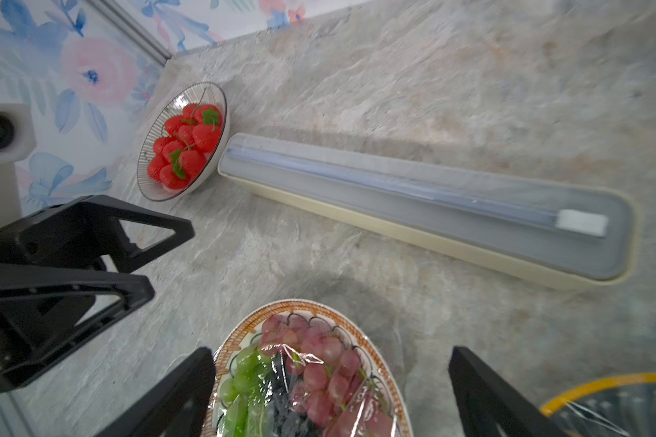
Q: Direction check: does moving the round grape plate at 299,310 to the small white slider mean going left or right in the image?
Options: left | right
A: right
Q: The small white slider doesn't move. Which way, right or left, does the plastic wrap at 301,386 need to travel in the image to reach it?
Options: left | right
A: right
Q: Down or up in the picture: which way must the round grape plate at 299,310 go to end up at the small white slider?
Options: down | up
A: up
Q: Can you tell whether the round grape plate at 299,310 is farther from the camera or closer to it than the small white slider?
Options: farther | closer
A: farther
Q: Quick check: if the gripper pushes 44 mm straight ahead, do the fingertips stop short of the plastic wrap at 301,386?
Options: Yes | No
A: Yes
Q: in the photo, does the round grape plate at 299,310 have to go down or up to get to the plastic wrap at 301,386?
Options: down | up
A: down
